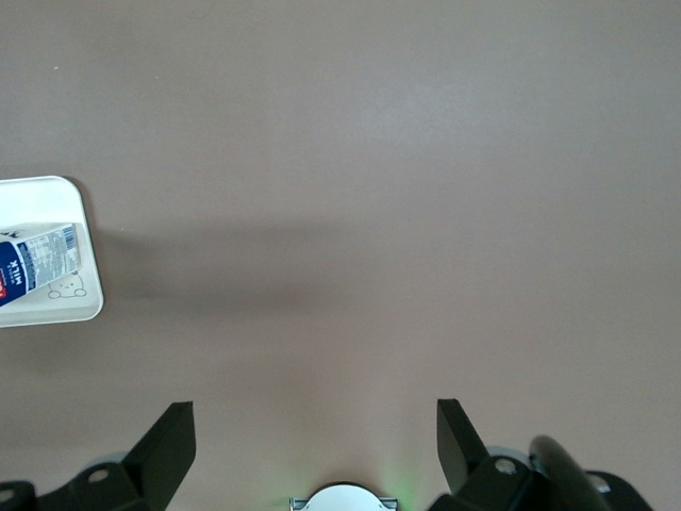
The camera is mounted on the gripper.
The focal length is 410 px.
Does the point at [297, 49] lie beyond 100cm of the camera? No.
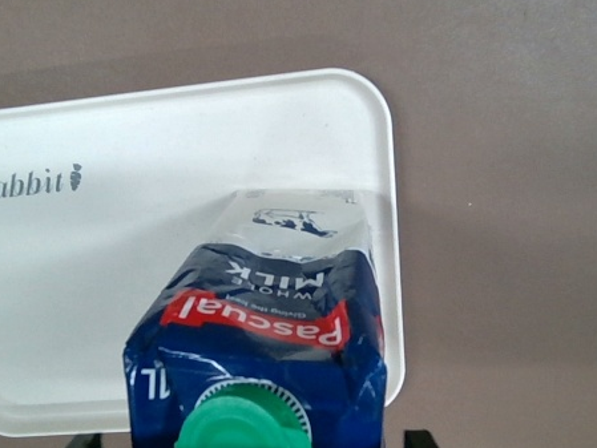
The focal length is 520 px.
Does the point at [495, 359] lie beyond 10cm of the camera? Yes.
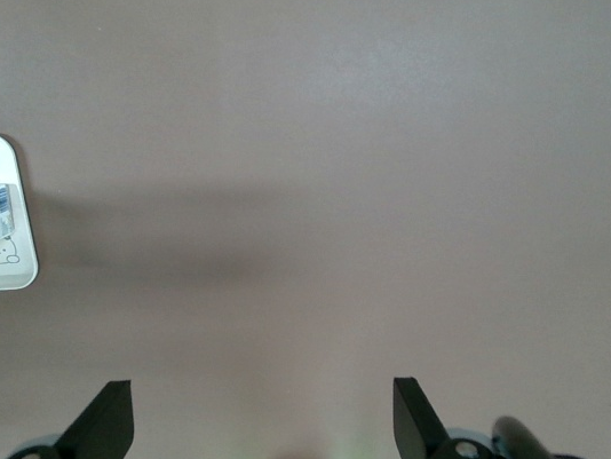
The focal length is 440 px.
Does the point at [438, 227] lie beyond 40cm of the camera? Yes.
